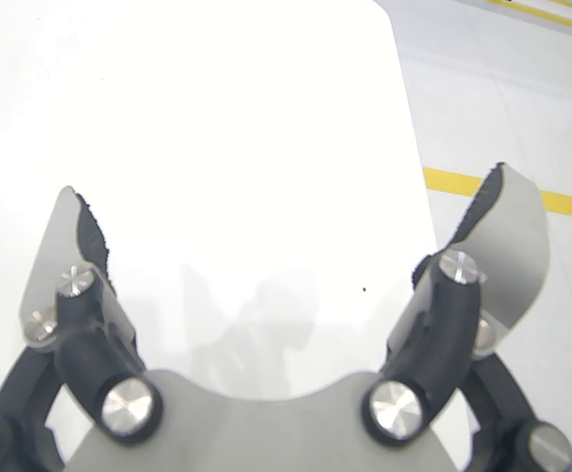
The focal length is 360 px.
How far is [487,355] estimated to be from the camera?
0.295 ft

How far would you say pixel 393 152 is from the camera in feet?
0.950

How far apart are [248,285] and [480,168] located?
4.663 feet

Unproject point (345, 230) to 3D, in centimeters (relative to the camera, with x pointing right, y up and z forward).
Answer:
(4.1, 0.4, 24.9)

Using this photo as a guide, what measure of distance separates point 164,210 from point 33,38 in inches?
7.89

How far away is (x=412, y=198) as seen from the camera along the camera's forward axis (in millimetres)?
274

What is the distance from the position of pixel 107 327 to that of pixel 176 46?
0.938ft

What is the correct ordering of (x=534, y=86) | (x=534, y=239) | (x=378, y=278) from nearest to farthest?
(x=534, y=239), (x=378, y=278), (x=534, y=86)

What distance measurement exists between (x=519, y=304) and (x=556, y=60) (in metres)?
2.504

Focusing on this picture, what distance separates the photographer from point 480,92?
1588 mm

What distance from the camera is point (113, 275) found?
203 mm

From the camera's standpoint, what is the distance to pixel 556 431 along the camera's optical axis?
0.244 ft

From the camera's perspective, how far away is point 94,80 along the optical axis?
0.254m

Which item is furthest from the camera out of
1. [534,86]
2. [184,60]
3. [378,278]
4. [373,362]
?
[534,86]

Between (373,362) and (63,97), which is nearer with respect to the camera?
(373,362)

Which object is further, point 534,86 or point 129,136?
point 534,86

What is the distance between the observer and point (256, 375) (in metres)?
0.201

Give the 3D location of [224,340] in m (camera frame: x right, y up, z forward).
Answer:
(-0.034, -0.056, 0.204)

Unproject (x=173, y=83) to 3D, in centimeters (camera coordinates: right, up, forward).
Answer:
(-9.1, 12.3, 27.0)

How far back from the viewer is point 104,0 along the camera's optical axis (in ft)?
0.960

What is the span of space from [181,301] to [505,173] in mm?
170

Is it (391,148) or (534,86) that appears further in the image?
(534,86)

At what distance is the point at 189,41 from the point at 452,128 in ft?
4.638
